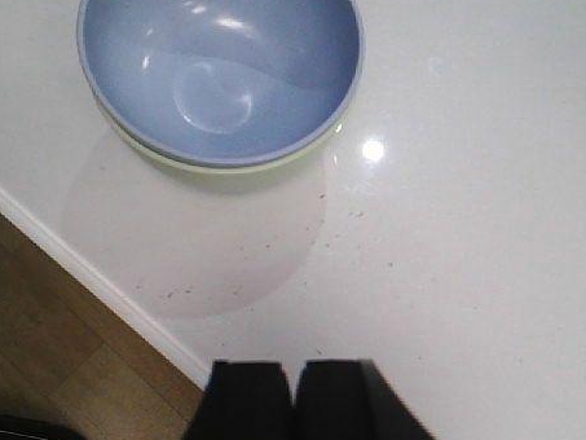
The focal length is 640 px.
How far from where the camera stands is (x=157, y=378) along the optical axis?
1.17 metres

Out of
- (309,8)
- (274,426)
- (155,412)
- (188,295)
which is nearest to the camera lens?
(274,426)

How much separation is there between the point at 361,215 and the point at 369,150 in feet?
0.14

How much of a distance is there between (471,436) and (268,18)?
24.0 centimetres

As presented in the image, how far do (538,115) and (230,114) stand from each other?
0.18 m

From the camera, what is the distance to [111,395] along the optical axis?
116.1cm

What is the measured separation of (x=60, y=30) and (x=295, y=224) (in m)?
0.19

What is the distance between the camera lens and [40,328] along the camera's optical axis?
120.7 cm

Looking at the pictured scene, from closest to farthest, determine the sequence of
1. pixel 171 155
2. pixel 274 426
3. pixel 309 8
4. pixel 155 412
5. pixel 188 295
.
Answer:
1. pixel 274 426
2. pixel 171 155
3. pixel 188 295
4. pixel 309 8
5. pixel 155 412

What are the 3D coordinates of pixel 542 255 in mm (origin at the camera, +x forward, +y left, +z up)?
(341, -132, -19)

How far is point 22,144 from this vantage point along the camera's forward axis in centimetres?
35.3

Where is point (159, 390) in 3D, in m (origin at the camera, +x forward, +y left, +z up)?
(1.163, 0.245, -0.313)

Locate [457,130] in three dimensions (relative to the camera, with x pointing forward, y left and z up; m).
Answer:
(0.374, -0.095, 0.052)

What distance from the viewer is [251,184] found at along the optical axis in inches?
13.76

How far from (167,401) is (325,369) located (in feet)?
3.66

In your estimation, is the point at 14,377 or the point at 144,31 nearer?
the point at 144,31

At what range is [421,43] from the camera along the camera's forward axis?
401 mm

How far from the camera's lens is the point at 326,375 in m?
0.11

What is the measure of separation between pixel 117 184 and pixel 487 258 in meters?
0.20

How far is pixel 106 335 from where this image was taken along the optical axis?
1203 millimetres

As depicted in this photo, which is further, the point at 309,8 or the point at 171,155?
the point at 309,8

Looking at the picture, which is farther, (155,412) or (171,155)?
(155,412)

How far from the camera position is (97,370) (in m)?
1.18
